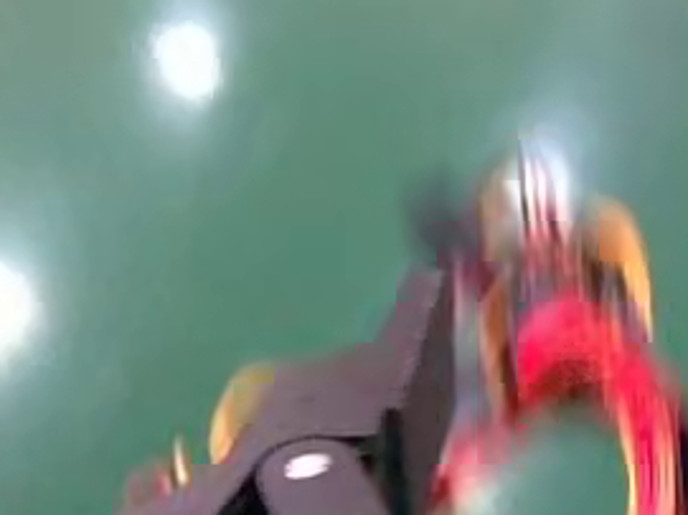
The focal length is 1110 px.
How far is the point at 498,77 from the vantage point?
2310mm

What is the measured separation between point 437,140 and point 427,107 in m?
0.098

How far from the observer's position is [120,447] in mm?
1523

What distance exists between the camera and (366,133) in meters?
2.096

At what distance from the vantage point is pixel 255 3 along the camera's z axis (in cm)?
232.5

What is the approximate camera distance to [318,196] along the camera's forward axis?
1945mm

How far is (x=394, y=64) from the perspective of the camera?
2264 mm

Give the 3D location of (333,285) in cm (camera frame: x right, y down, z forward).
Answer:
(-0.8, 4.4, 179.6)

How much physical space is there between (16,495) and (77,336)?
26.4cm

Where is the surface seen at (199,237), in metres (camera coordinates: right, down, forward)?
(-0.211, -0.031, 1.829)

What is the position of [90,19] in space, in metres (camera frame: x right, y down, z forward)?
(-0.438, -0.431, 2.181)

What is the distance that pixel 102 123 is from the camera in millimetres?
1980

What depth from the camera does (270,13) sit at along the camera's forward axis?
7.566ft

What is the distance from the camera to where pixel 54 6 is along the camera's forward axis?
2.194 m
